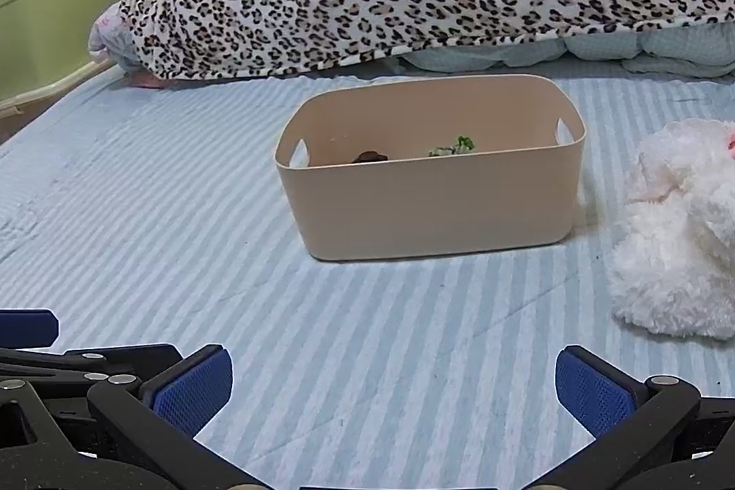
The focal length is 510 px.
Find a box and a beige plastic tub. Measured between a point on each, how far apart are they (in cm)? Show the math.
Box: at (20, 11), depth ≈ 95.2 cm
Beige plastic tub: at (507, 195), depth ≈ 44.4 cm
Difference across the image ≈ 121.6 cm
Depth difference = 95.2 − 44.4 = 50.8 cm
Total distance = √(difference across the image² + depth difference²) = √(121.6² + 50.8²) = 131.8 cm
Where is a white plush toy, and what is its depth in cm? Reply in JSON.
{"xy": [704, 260], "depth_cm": 33.4}
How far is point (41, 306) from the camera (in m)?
0.477
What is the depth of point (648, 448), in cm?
6.6
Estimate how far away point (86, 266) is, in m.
0.531
